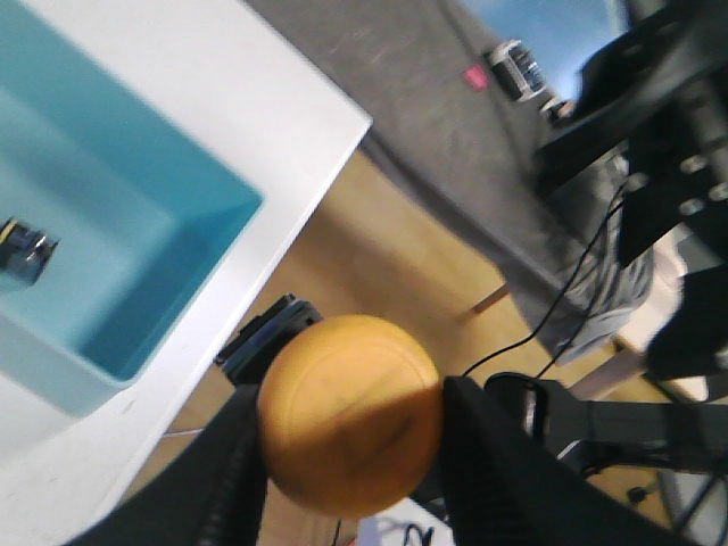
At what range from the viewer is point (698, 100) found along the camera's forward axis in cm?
18.3

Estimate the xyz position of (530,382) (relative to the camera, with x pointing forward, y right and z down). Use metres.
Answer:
(0.511, 0.152, 0.123)

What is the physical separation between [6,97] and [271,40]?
0.392 meters

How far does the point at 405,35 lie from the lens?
3.293ft

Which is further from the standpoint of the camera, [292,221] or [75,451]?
[292,221]

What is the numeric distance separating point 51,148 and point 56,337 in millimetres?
187

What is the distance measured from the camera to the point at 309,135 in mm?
769

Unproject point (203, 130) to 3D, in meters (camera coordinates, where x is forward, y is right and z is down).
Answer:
(0.662, -0.191, -0.139)

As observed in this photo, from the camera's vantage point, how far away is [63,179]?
522mm

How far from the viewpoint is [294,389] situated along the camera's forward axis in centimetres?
9.2

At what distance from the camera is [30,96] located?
20.78 inches

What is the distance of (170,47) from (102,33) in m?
0.080

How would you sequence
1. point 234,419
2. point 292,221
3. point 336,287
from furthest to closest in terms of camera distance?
point 336,287 → point 292,221 → point 234,419

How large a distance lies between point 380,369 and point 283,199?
1.987 feet

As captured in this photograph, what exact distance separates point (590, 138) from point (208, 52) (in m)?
0.682

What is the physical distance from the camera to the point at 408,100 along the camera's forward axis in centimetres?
90.9

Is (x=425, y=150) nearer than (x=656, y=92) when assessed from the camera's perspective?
No

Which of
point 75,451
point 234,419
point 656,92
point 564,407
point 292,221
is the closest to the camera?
point 234,419

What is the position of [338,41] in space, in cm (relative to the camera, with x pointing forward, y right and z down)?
(87.0, -4.1, -32.0)

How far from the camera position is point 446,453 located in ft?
0.325

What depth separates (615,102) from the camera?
0.494 ft

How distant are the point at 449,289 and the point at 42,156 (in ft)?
5.109

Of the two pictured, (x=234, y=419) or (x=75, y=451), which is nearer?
(x=234, y=419)
